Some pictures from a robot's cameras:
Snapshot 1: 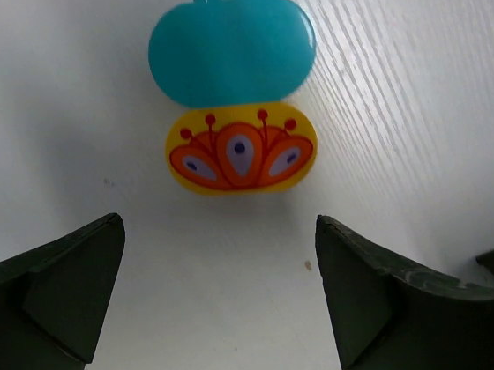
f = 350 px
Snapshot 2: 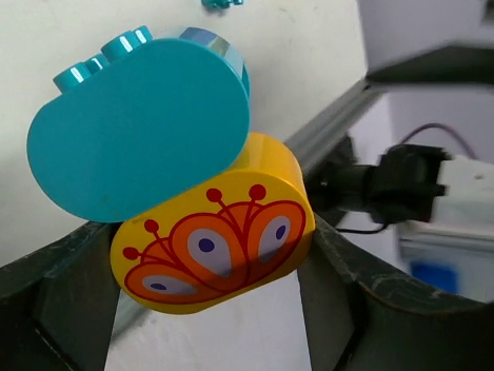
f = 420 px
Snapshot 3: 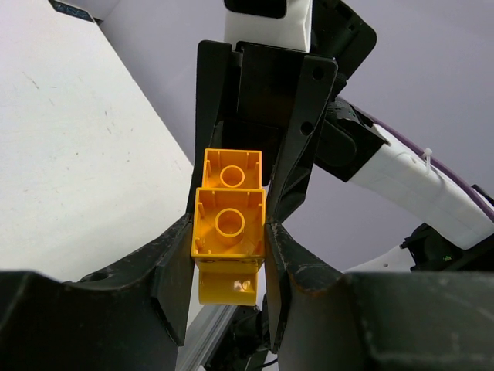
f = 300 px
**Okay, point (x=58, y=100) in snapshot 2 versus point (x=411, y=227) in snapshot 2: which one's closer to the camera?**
Point (x=58, y=100) in snapshot 2

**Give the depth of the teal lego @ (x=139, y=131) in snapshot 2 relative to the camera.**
4.1 inches

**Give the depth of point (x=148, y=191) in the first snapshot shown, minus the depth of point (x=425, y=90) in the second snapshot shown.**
-21.5 inches

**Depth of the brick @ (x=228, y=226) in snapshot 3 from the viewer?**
5.6 inches

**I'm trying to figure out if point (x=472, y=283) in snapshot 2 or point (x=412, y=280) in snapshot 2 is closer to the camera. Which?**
Point (x=412, y=280) in snapshot 2

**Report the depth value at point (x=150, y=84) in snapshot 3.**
31.4 inches

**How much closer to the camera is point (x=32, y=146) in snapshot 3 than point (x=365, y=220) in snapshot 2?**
10.9 inches

